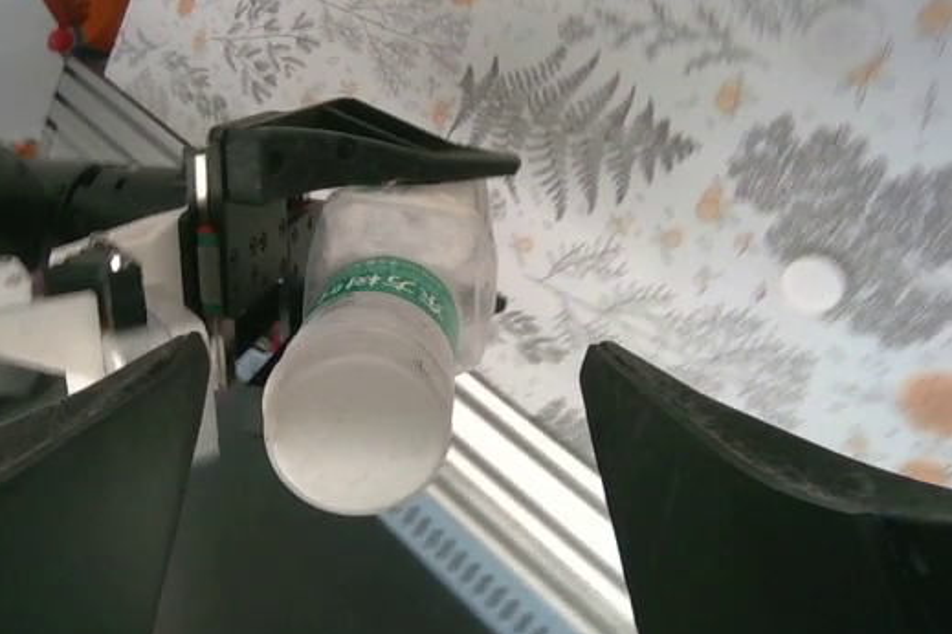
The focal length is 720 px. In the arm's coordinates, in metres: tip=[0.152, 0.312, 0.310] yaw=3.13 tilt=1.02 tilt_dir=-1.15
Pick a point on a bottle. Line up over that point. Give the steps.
Bottle: pixel (402, 270)
Spot straight below the gripper: (391, 351)
Error right in the picture ≈ -0.024 m
Error up in the picture ≈ 0.017 m
Picture right, in the arm's axes = (cos(yaw), sin(yaw)) = (cos(3.13), sin(3.13)) = (-1.000, 0.012)
Picture up, in the arm's axes = (-sin(yaw), cos(yaw)) = (-0.012, -1.000)
Move = error right × picture right + error up × picture up = -0.024 × (-1.000, 0.012) + 0.017 × (-0.012, -1.000) = (0.024, -0.017) m
Target = tip + move = (0.152, 0.312) + (0.024, -0.017) = (0.176, 0.295) m
Distance to move = √(0.024² + (-0.017)²) = 0.029 m
Lined up to begin with (within 0.02 m)? 0.029 ≥ 0.02, so no
